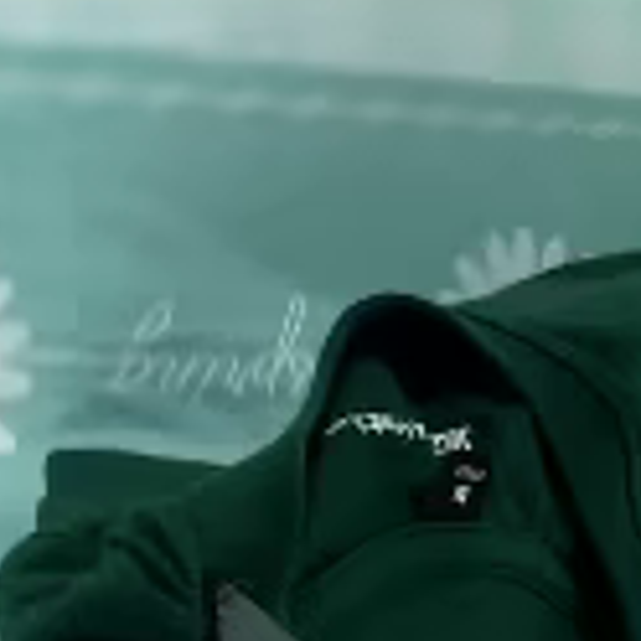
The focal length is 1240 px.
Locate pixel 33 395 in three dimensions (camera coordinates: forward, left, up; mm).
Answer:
(475, 111, -29)

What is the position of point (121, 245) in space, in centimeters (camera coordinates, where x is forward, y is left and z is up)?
(50.4, 8.1, 3.1)

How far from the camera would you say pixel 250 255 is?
1.756 ft

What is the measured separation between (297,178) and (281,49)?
0.06 meters

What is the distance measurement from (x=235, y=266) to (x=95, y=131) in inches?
3.17

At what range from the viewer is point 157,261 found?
51.2cm

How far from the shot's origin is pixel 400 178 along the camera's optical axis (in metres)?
0.58

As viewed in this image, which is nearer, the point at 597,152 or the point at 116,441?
the point at 116,441

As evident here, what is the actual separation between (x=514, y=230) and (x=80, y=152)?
222 mm

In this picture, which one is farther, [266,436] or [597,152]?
[597,152]

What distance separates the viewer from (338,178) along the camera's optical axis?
0.56 metres

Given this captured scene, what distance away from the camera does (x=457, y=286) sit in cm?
59.2

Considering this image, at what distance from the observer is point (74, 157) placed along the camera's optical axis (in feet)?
1.64

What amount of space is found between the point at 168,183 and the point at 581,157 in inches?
9.00

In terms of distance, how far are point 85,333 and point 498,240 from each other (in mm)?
217

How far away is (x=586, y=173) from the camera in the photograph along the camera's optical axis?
0.64 m

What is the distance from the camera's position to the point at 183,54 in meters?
0.53

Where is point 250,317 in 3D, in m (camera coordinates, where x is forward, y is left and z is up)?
(0.531, 0.030, 0.001)

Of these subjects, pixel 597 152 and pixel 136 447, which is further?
pixel 597 152

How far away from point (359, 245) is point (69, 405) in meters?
0.16

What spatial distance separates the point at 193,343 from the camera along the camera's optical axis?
515mm
